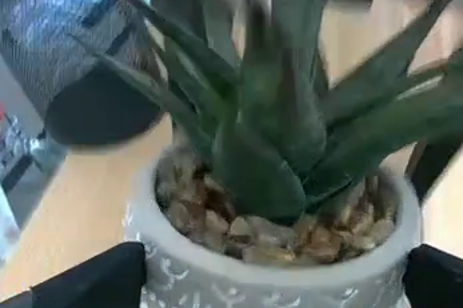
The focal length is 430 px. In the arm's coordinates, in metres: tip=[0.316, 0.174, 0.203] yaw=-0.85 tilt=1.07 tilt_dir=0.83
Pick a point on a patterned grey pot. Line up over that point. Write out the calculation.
Patterned grey pot: at (274, 302)
Where the gripper would land: (278, 260)
Gap right in the image ≈ 0.000 m
Gap up in the image ≈ -0.016 m
Image right, in the arm's axes = (cos(yaw), sin(yaw)) = (cos(-0.85), sin(-0.85)) = (0.660, -0.751)
Image up, in the arm's axes = (-sin(yaw), cos(yaw)) = (0.751, 0.660)
Move = gap right · image right + gap up · image up = 0.000 · (0.660, -0.751) + (-0.016) · (0.751, 0.660) = (-0.012, -0.011) m
New position = tip + move = (0.316, 0.174) + (-0.012, -0.011) = (0.304, 0.163) m
Distance to move = √((-0.012)² + (-0.011)²) = 0.016 m
Lined up to begin with (within 0.02 m)? 0.016 < 0.02, so yes
